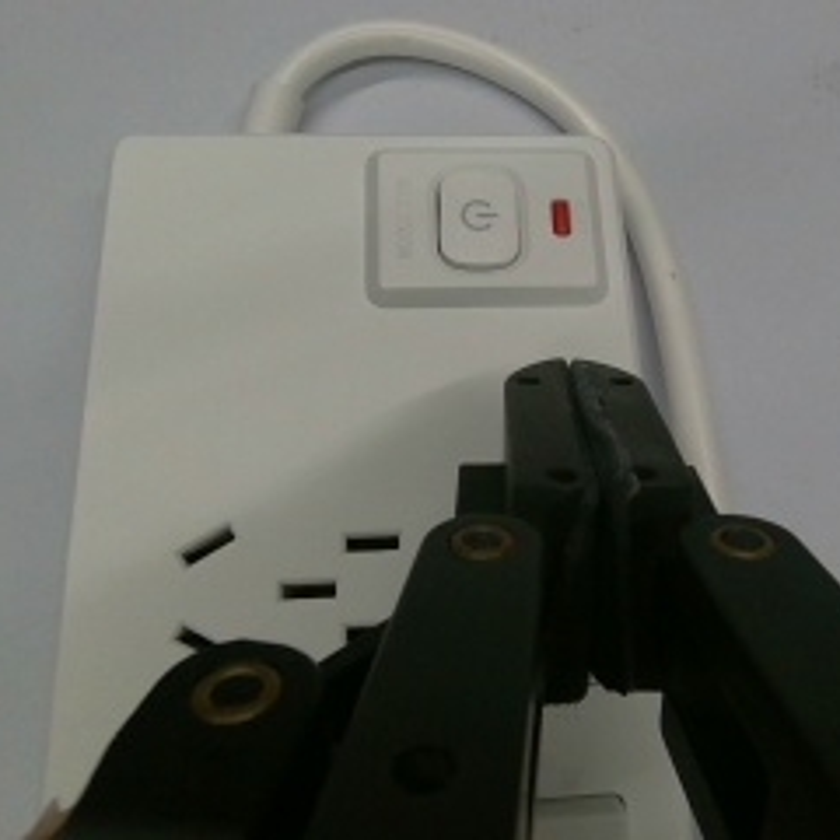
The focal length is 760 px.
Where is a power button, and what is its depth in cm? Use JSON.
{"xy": [477, 222], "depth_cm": 12.3}
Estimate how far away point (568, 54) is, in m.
0.167
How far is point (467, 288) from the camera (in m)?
0.120
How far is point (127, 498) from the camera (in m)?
0.109
